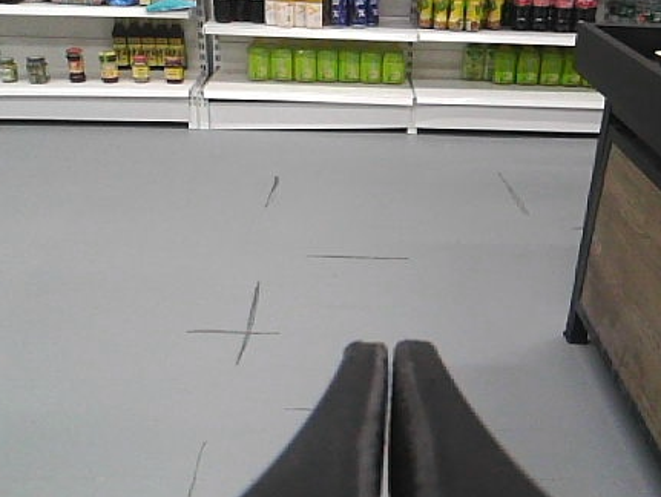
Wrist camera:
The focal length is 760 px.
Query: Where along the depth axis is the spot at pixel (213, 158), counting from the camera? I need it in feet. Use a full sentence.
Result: The photo places the spot at pixel (213, 158) at a depth of 9.9 feet.
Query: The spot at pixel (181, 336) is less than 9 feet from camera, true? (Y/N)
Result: Y
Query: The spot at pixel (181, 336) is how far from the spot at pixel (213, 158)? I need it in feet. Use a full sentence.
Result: In the real scene, the spot at pixel (213, 158) and the spot at pixel (181, 336) are separated by 4.1 feet, point to point.
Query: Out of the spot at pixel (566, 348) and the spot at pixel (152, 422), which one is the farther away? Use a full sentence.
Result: Of the spot at pixel (566, 348) and the spot at pixel (152, 422), the one with the larger depth is the spot at pixel (566, 348).
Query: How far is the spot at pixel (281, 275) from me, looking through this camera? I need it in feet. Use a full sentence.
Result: Looking through the camera, the spot at pixel (281, 275) is about 7.2 feet away.
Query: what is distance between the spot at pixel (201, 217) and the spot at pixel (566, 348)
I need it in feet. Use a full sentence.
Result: Measured in 3D, the distance from the spot at pixel (201, 217) to the spot at pixel (566, 348) is 4.1 feet.
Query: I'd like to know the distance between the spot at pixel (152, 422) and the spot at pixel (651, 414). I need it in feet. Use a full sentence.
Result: From the spot at pixel (152, 422) to the spot at pixel (651, 414) it is 3.2 feet.
